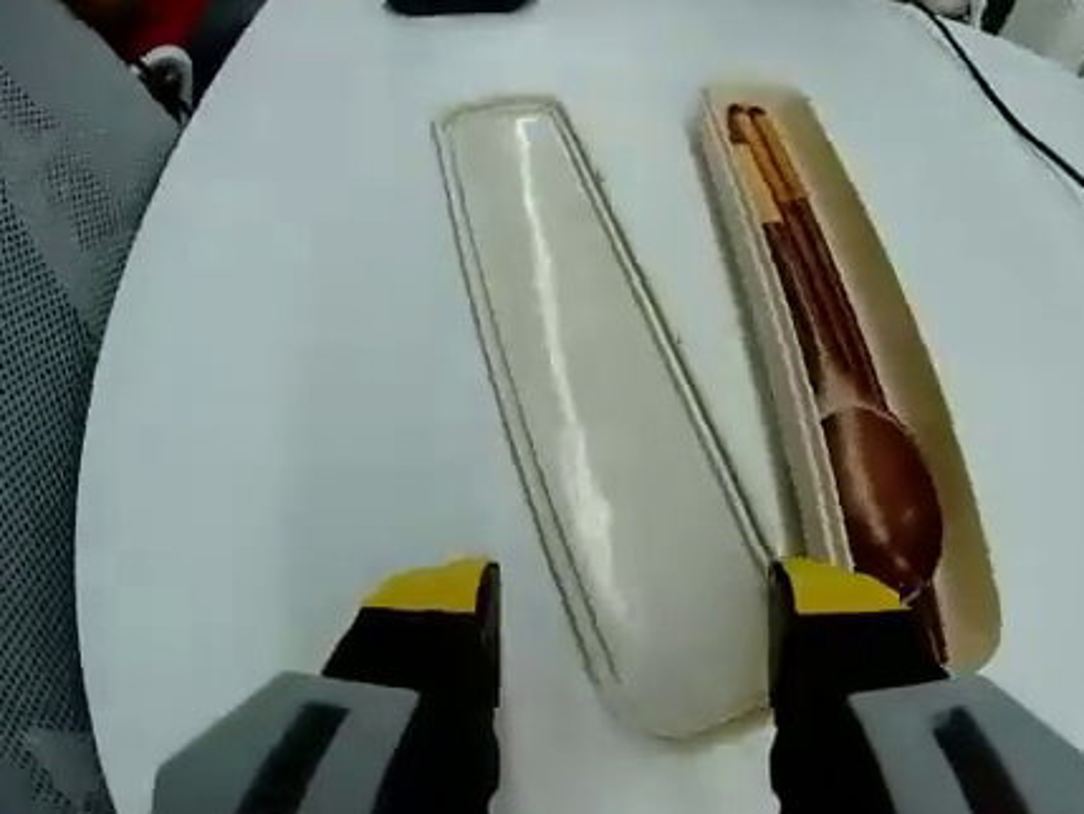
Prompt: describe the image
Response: A two-jaw gripper with yellow tips is over a long translucent lid, next to an open narrow case holding a brown spoon and chopsticks.

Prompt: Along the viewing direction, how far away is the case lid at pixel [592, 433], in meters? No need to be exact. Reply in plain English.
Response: The range from the camera to the case lid at pixel [592, 433] is 0.15 meters.

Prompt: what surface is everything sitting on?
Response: A white tabletop with a curved edge.

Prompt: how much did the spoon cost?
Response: Can't tell from a photo.

